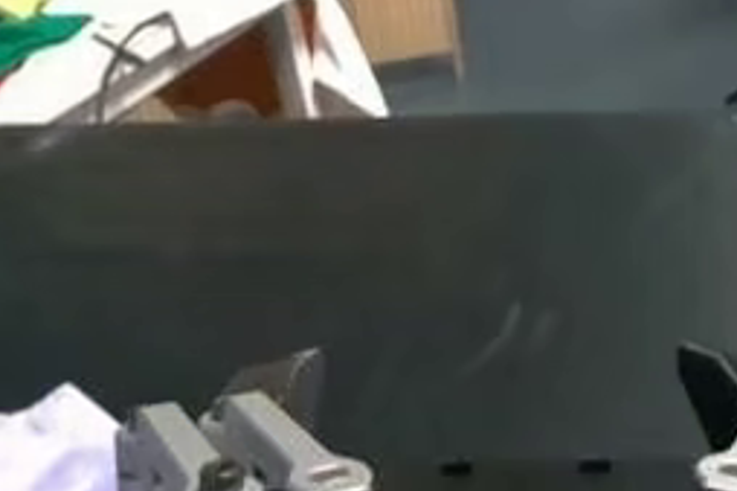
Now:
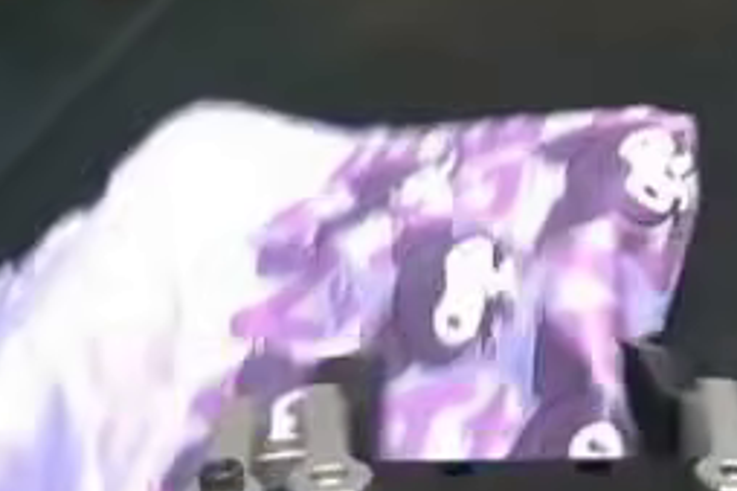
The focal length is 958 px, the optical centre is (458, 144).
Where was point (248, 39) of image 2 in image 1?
out of view
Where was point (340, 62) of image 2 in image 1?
out of view
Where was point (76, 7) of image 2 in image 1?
out of view
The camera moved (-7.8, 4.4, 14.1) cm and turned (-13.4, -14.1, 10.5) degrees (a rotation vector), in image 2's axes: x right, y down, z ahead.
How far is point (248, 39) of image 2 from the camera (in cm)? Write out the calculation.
In image 1: out of view, so can't triangulate
Estimated depth ≈ 55.9 cm
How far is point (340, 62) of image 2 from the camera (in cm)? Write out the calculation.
In image 1: out of view, so can't triangulate
Estimated depth ≈ 47.4 cm
